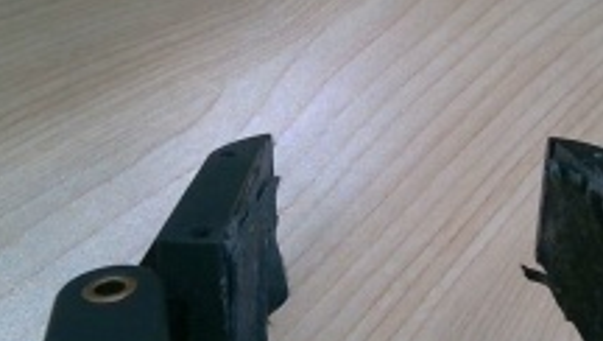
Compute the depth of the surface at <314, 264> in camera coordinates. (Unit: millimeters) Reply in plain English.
The image puts the surface at <314, 264> at a depth of 148 mm.

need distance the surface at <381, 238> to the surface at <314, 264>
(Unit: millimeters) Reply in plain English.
From the surface at <381, 238> to the surface at <314, 264> it is 20 mm.

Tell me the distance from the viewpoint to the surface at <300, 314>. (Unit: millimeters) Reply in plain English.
The surface at <300, 314> appears at a camera distance of 141 mm.

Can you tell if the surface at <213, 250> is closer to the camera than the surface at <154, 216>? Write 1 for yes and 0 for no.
1

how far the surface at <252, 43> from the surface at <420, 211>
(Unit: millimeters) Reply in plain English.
The Euclidean distance from the surface at <252, 43> to the surface at <420, 211> measures 66 mm.

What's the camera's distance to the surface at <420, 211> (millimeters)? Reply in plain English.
The surface at <420, 211> is at a depth of 163 mm.

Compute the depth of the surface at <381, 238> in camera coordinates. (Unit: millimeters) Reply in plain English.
In this image, the depth of the surface at <381, 238> is roughly 156 mm.

